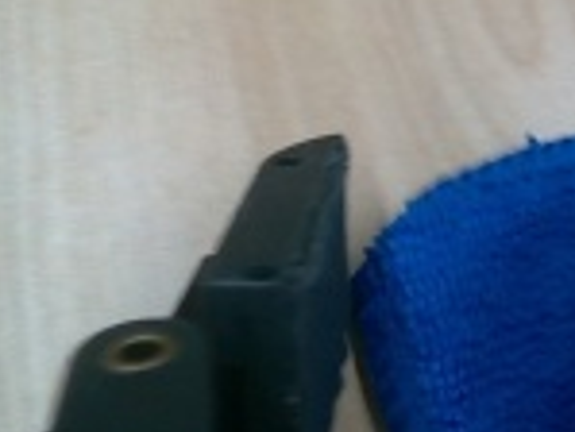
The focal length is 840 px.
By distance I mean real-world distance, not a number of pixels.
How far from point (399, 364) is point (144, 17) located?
0.071m

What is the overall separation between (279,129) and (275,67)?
1.1 centimetres

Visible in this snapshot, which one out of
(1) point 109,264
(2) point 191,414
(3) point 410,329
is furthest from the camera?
(1) point 109,264

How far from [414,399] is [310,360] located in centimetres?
2.1

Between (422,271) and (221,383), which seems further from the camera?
(422,271)

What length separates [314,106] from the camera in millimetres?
124

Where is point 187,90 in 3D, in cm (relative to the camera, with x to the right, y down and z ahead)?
(-1.4, -1.9, 12.7)

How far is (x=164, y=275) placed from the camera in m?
0.116

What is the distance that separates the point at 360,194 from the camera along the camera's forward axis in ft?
0.384

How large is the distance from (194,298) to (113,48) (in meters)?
0.068

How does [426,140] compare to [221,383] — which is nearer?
[221,383]

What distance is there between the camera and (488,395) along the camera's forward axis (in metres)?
0.089

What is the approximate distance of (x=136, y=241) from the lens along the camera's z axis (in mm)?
118

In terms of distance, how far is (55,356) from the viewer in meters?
0.113

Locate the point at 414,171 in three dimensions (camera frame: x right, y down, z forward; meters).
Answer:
(0.018, -0.006, 0.119)

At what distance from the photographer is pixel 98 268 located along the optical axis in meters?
0.117

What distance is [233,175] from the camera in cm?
12.1

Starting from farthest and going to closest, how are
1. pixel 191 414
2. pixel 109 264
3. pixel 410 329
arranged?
pixel 109 264
pixel 410 329
pixel 191 414

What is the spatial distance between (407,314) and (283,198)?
20 mm

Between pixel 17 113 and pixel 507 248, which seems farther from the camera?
pixel 17 113

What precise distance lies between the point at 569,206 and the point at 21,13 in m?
0.088

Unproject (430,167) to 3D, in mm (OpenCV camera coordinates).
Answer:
(21, -7, 119)

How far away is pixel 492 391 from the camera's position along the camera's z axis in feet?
0.293
